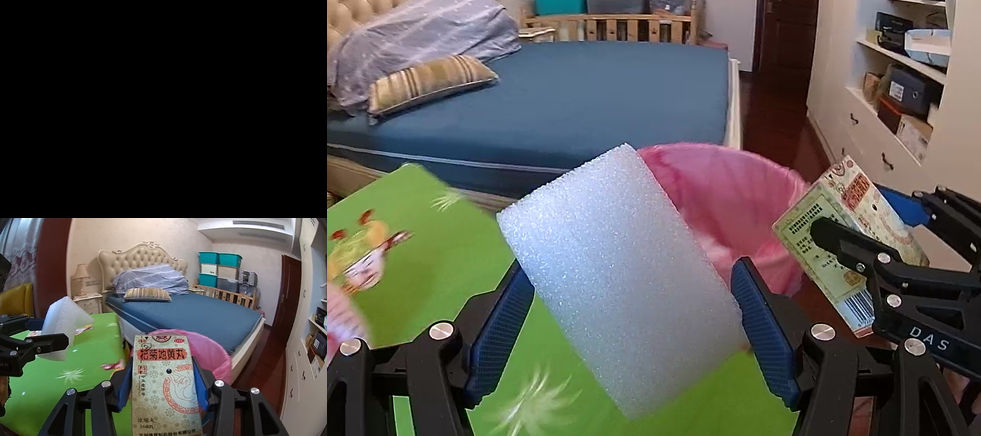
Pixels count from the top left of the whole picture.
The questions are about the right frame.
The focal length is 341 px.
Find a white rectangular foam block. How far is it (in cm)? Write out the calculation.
Position in the image: (615, 284)
Endpoints: (558, 324), (694, 234)
Span in pixels = sqrt((694 - 558)^2 + (324 - 234)^2) = 163 px
Real span: about 5.1 cm
Depth = focal length * real span / span in pixels = 341 * 5.1 / 163 = 10.7 cm
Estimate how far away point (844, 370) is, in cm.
5.4
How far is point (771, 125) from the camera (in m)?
2.56
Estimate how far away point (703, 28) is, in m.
3.48
